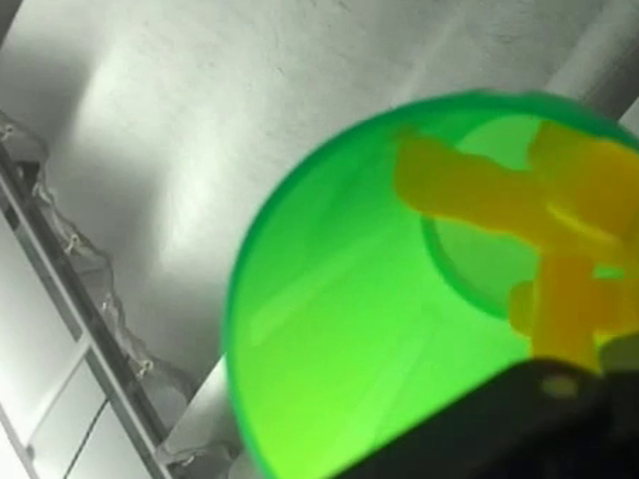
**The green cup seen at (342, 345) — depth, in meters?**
0.192m.

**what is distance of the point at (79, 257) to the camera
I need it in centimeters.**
182.5cm.

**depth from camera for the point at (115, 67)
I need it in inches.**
65.4in.

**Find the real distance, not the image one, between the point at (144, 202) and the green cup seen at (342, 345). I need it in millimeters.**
1552mm.

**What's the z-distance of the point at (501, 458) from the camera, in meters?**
0.107m.

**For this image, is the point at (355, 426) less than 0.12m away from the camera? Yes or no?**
No.

